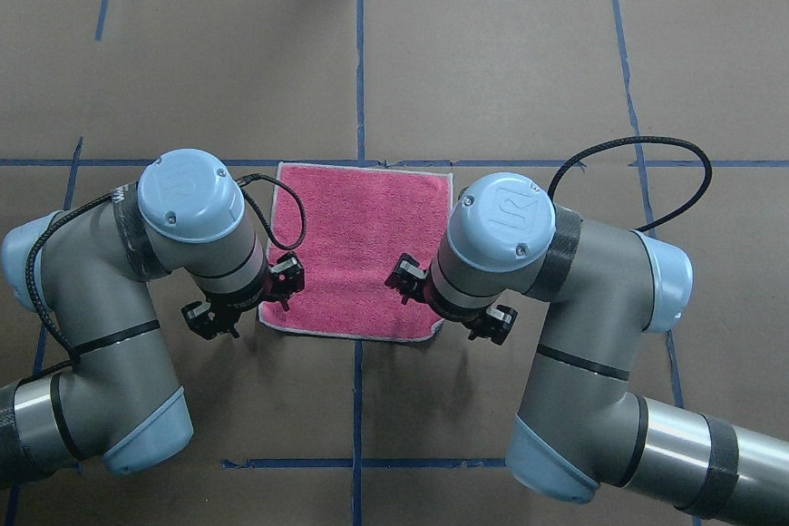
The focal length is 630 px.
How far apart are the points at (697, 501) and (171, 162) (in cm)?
48.5
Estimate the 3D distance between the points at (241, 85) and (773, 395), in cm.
82.7
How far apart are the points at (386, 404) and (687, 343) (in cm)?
39.3
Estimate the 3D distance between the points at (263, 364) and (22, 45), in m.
0.627
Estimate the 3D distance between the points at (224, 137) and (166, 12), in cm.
24.4
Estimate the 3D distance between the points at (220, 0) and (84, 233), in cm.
61.0
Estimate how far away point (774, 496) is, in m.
0.467
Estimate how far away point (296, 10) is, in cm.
98.7
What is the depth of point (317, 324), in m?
0.812
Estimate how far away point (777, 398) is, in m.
0.791
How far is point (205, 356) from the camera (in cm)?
79.7
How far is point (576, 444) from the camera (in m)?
0.486
